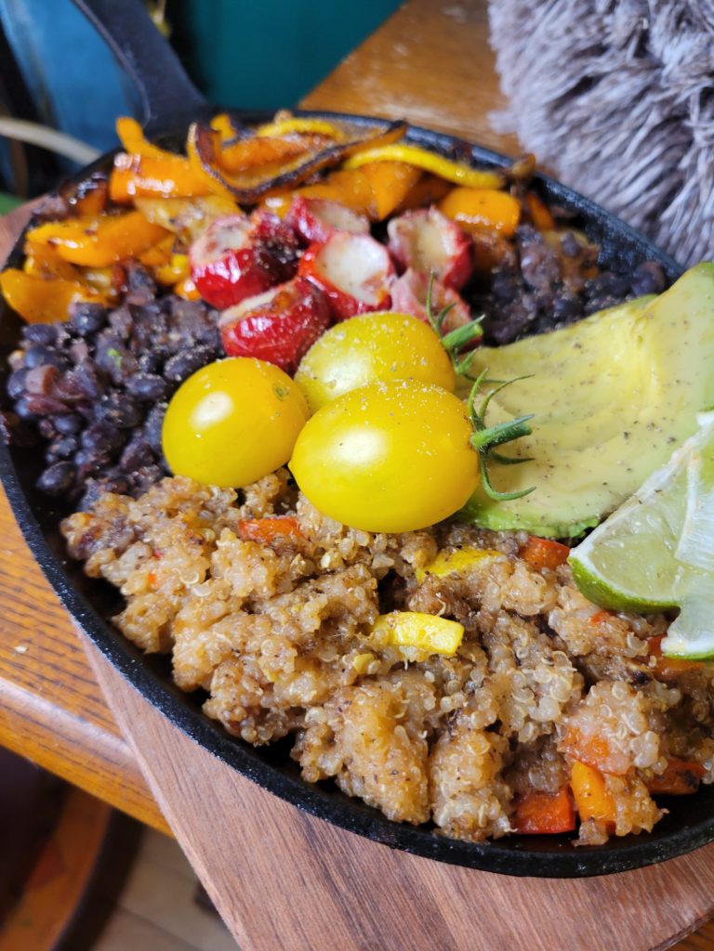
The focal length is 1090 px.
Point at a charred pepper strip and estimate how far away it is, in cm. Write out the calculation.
Pixel: (285, 171)
Endpoints: (196, 169), (403, 133)
Size in the image = √((403 - 196)² + (169 - 133)²) = 210 px
Physical size ≈ 4.9 cm
Distance from the camera = focal length × physical size / size in the image = 1090 × 4.9 / 210 = 25.4 cm
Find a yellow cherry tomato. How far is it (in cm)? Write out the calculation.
Pixel: (389, 457)
Endpoints: (289, 466), (472, 449)
Size in the image = √((472 - 289)² + (466 - 449)²) = 184 px
Physical size ≈ 3.3 cm
Distance from the camera = focal length × physical size / size in the image = 1090 × 3.3 / 184 = 19.5 cm
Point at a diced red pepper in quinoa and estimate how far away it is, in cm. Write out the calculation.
Pixel: (545, 814)
Endpoints: (510, 821), (574, 806)
Size in the image = √((574 - 510)² + (821 - 806)²) = 66 px
Physical size ≈ 1.1 cm
Distance from the camera = focal length × physical size / size in the image = 1090 × 1.1 / 66 = 18.2 cm
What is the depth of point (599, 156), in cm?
27.2
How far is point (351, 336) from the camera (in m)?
0.22
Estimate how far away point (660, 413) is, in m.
0.21
